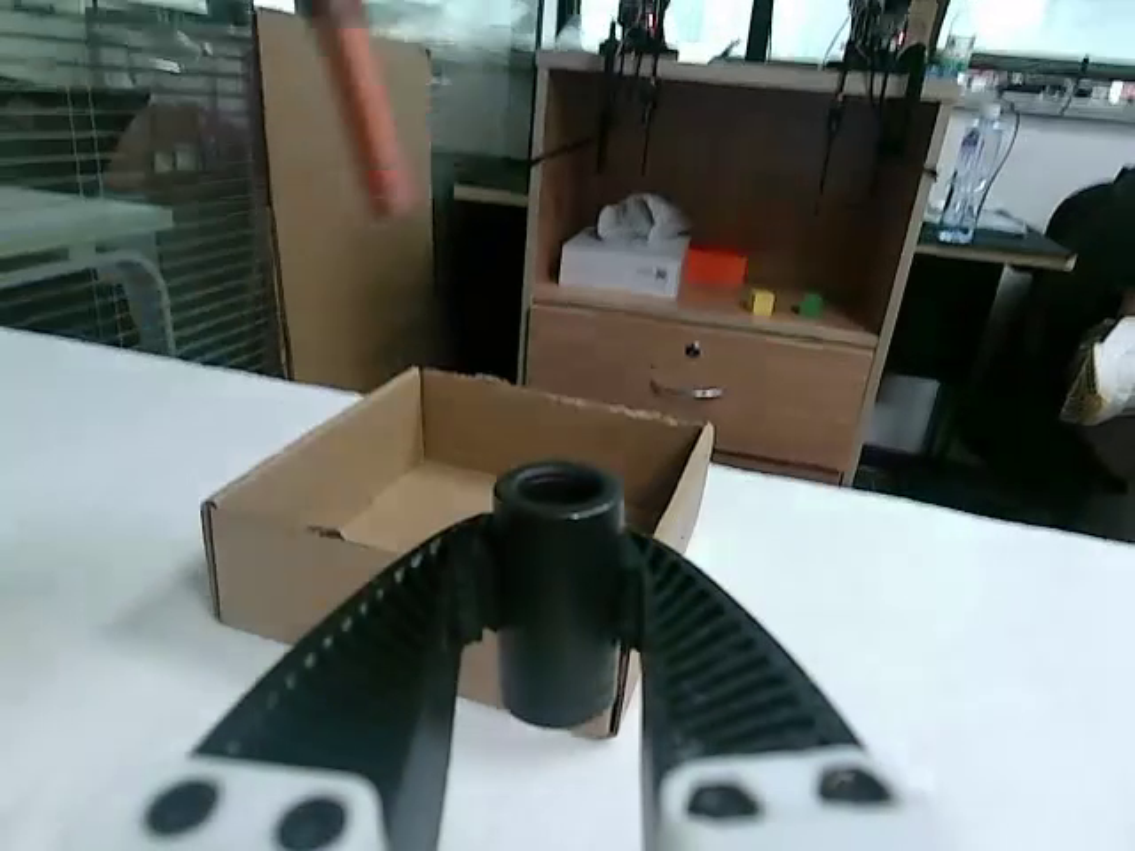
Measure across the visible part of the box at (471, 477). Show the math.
True size ≈ 22.2 cm
Opposite edges: (205, 539), (699, 424)
Size in pixels = √((699 − 205)² + (539 − 424)²) = 507 px
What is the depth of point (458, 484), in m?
0.412
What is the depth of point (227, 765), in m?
0.078
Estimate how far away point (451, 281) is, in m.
1.630
